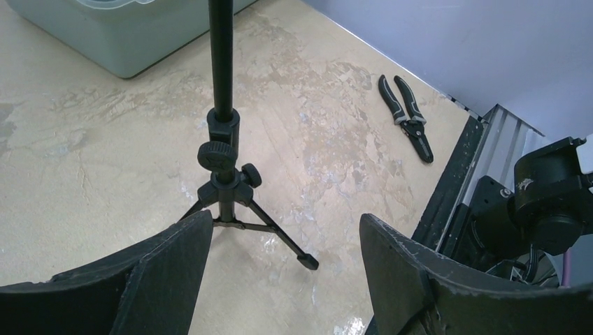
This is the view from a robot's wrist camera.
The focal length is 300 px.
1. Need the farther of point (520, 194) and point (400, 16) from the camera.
Point (400, 16)
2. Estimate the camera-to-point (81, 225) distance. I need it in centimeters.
27.8 centimetres
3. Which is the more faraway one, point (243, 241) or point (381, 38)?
Point (381, 38)
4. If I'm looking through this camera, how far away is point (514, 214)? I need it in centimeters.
33.3 centimetres
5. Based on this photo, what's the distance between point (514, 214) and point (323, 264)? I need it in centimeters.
22.0 centimetres
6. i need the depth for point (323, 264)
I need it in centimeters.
32.0 centimetres
